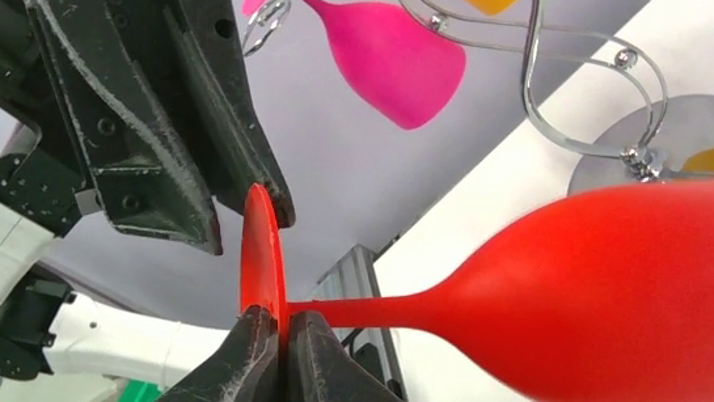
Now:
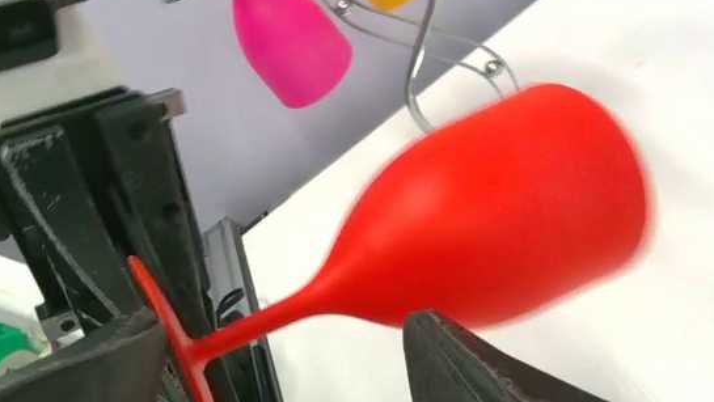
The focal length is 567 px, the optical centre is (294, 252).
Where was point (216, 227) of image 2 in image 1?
[349, 255]
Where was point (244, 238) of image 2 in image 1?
[375, 265]
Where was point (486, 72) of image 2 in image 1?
[617, 64]
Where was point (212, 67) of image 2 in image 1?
[327, 96]
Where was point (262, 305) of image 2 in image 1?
[397, 334]
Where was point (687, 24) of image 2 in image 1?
out of view
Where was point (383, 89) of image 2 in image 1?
[513, 89]
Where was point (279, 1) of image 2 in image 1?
[372, 25]
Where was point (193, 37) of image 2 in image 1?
[304, 70]
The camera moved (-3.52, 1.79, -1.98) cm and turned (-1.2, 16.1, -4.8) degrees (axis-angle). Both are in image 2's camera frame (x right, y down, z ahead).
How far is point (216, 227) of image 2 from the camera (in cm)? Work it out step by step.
In image 1: (349, 255)
Lens distortion: small
Without the rotation = (349, 255) rotated by (1.2, -16.1, 4.8) degrees = (189, 241)
Parallax in x = 189 − 216 = -27 px
Pixels from centre = 189 − 294 = -105 px
Depth = (focal length × move right − pixels from centre × move ahead) ÷ parallax = (567 × (-3.52) − (-105) × (-1.98)) ÷ (-27) = (-1995.84 − 207.9) ÷ (-27) = -2203.74 ÷ (-27) = 81.6 cm
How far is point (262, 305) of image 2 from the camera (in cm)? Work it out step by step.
In image 1: (397, 334)
Lens distortion: small
Without the rotation = (397, 334) rotated by (1.2, -16.1, 4.8) degrees = (230, 323)
Parallax in x = 230 − 262 = -32 px
Pixels from centre = 230 − 294 = -64 px
Depth = (focal length × move right − pixels from centre × move ahead) ÷ parallax = (567 × (-3.52) − (-64) × (-1.98)) ÷ (-32) = (-1995.84 − 126.72) ÷ (-32) = -2122.56 ÷ (-32) = 66.3 cm
